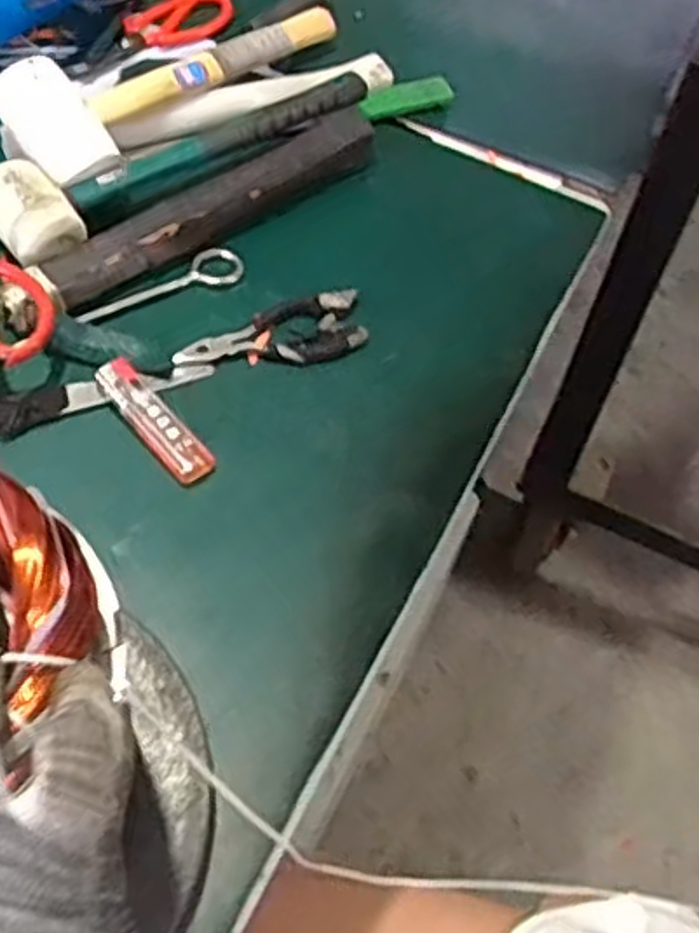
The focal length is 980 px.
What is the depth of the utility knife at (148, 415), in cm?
54.9
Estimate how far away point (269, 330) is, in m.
0.595
